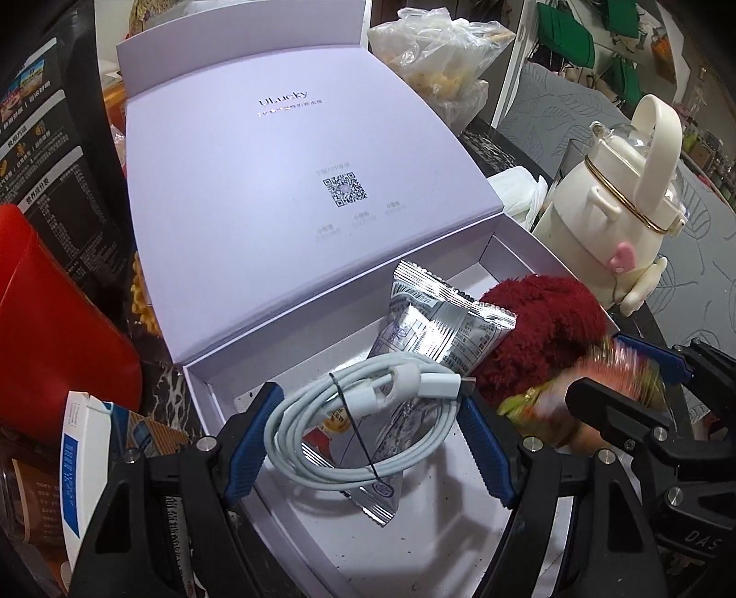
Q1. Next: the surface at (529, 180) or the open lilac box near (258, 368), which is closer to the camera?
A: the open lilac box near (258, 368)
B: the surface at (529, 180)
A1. A

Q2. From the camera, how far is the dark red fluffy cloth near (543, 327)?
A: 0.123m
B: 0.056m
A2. A

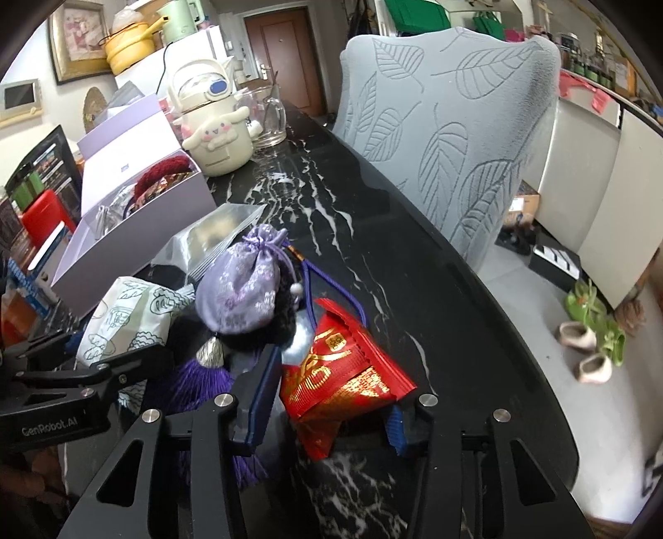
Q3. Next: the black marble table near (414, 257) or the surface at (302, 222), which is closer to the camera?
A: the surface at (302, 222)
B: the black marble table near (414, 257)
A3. B

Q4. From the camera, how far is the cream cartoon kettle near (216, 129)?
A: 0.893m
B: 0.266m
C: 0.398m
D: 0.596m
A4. B

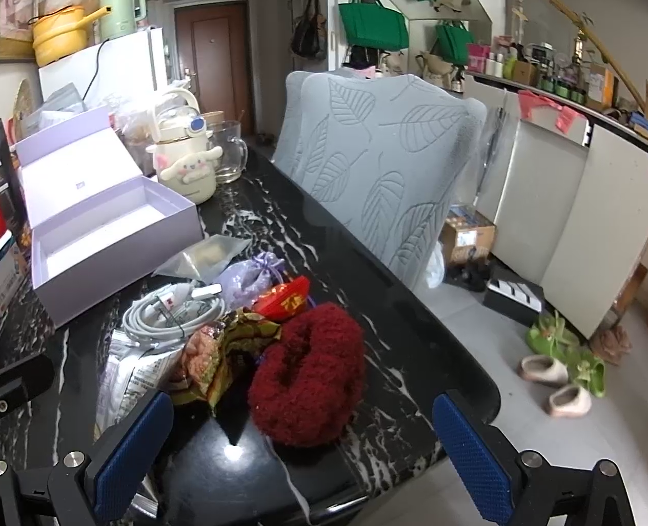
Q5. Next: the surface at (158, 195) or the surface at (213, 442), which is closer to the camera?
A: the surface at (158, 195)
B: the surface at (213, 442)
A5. B

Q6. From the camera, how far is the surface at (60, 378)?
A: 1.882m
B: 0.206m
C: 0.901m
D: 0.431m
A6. B

